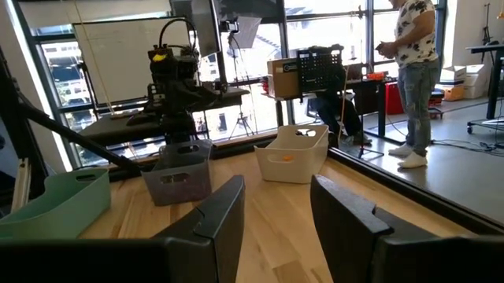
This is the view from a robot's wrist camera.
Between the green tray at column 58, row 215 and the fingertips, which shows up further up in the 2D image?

the fingertips

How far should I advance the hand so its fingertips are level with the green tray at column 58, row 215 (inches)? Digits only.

9.4

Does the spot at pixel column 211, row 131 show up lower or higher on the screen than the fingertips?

higher

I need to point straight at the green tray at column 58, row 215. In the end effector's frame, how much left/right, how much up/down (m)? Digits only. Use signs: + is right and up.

(-0.326, -0.194)

